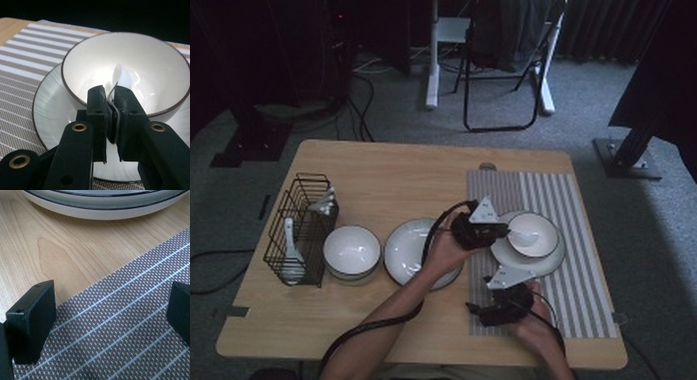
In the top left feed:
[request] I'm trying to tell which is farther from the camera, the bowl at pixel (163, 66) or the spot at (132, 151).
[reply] the bowl at pixel (163, 66)
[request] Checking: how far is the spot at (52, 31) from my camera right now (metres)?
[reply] approx. 0.350 metres
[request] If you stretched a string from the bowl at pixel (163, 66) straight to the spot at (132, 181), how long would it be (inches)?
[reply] approx. 4.4 inches
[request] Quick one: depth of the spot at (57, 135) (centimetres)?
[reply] approx. 17.3 centimetres
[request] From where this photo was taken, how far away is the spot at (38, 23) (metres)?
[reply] approx. 0.379 metres
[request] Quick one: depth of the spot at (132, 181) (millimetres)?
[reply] approx. 129 millimetres
